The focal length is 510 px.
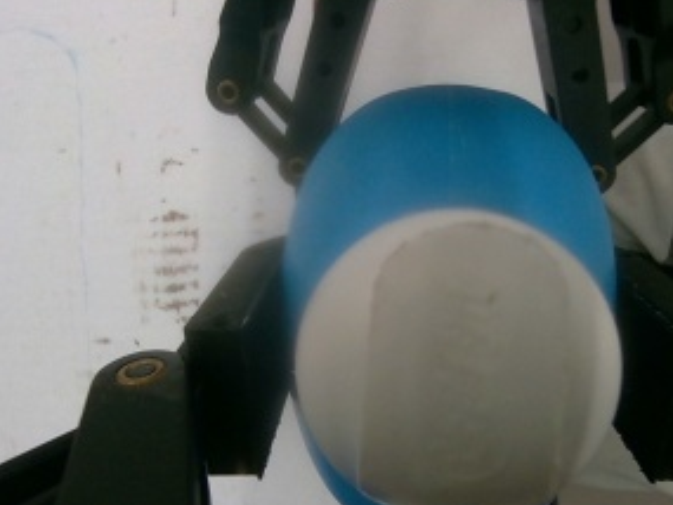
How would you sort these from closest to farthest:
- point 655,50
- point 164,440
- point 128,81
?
1. point 164,440
2. point 655,50
3. point 128,81

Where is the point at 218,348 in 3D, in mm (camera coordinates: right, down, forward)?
(-17, 14, 75)

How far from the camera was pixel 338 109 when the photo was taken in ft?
0.382

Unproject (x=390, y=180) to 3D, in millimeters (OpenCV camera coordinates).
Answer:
(8, -10, 71)

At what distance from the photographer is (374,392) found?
6.7cm

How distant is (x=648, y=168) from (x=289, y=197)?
291 mm

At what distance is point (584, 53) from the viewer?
10.1 centimetres

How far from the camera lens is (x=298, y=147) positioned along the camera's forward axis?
0.120 metres

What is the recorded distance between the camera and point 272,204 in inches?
12.77

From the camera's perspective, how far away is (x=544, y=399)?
6.4 centimetres

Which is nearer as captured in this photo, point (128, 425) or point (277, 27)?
point (128, 425)

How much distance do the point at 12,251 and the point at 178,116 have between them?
0.142m

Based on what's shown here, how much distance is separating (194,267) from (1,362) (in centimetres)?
15.0

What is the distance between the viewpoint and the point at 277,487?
335mm

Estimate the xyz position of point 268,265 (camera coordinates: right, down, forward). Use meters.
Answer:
(-0.012, 0.002, 0.092)

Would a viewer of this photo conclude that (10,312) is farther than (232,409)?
Yes

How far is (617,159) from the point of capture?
0.378 feet

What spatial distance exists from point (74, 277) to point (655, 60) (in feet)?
1.136

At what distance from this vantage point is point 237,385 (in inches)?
3.00

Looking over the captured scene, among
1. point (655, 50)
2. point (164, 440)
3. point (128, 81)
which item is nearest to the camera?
point (164, 440)

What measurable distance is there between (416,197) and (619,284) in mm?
43

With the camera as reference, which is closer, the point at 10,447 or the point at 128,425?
the point at 128,425

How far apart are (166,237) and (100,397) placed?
28.0 cm
